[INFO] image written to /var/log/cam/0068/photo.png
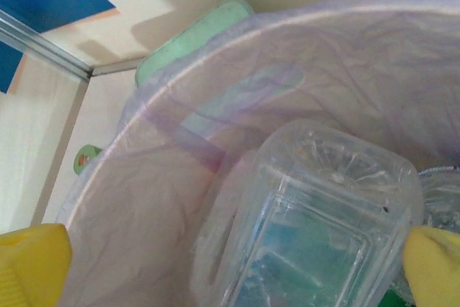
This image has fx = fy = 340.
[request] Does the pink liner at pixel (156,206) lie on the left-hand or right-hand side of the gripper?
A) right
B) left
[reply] B
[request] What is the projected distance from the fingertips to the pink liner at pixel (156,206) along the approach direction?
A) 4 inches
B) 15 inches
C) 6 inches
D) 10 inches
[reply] A
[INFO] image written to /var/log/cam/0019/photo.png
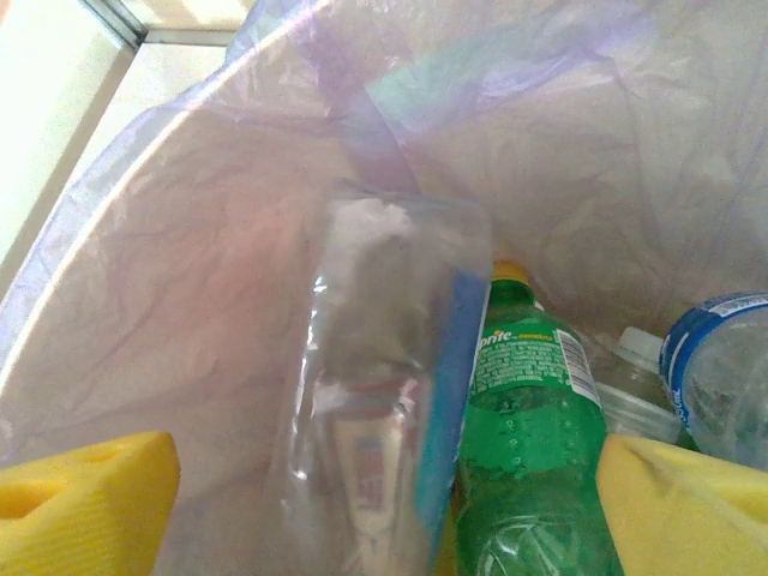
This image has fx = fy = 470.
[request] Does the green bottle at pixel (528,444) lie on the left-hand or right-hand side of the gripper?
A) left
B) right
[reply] B
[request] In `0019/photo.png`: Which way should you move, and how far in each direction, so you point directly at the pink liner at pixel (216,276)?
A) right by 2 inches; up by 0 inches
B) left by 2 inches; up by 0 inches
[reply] B
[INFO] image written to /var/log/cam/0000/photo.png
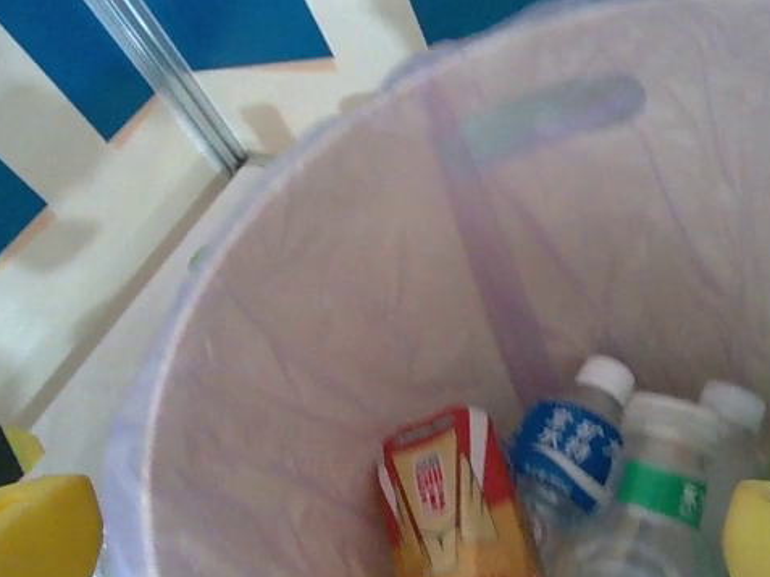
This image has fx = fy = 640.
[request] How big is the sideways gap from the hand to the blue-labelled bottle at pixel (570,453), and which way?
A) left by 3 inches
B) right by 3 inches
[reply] B
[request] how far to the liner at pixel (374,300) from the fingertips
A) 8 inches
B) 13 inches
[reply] A
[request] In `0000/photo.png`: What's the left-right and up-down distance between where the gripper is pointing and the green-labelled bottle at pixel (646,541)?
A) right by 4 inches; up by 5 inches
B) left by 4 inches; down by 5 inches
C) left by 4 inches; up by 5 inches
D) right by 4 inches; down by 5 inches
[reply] D
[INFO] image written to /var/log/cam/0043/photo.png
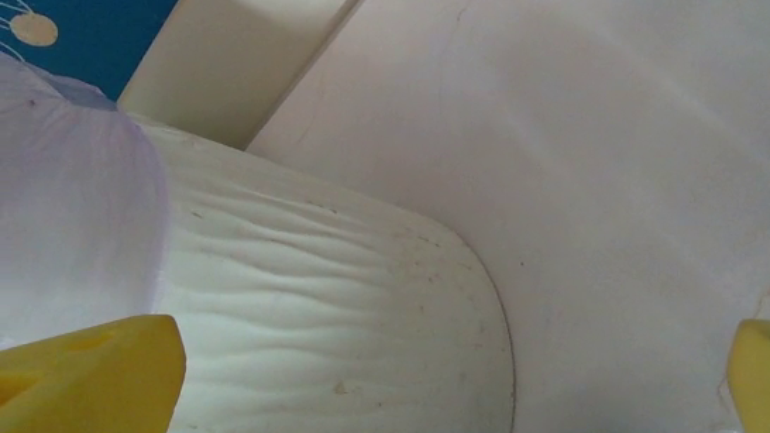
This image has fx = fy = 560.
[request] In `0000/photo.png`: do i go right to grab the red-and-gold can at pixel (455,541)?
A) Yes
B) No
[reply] A
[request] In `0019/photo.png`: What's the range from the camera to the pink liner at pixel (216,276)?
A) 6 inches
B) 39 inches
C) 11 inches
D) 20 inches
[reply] A
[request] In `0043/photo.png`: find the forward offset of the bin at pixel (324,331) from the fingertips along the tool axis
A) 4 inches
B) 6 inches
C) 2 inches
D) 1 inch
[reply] A
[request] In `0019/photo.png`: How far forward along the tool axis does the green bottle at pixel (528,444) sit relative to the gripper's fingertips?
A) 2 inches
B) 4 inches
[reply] A
